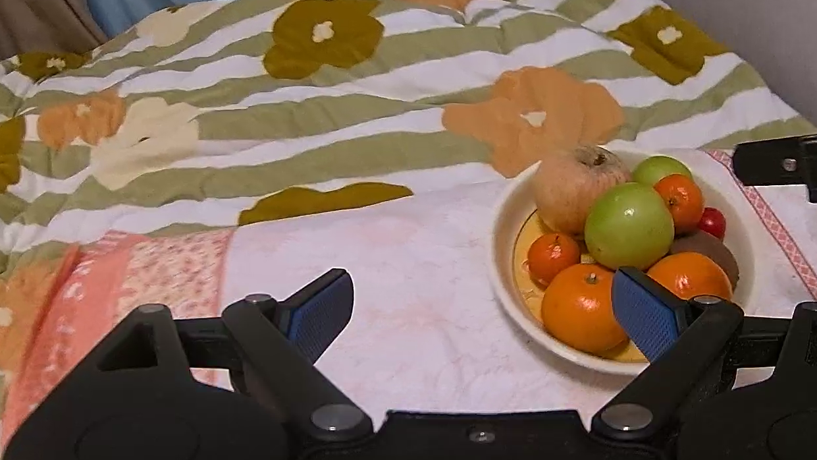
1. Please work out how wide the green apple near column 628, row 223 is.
~2.2 inches
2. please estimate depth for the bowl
~12.6 inches
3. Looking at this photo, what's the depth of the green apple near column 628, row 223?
~11.1 inches
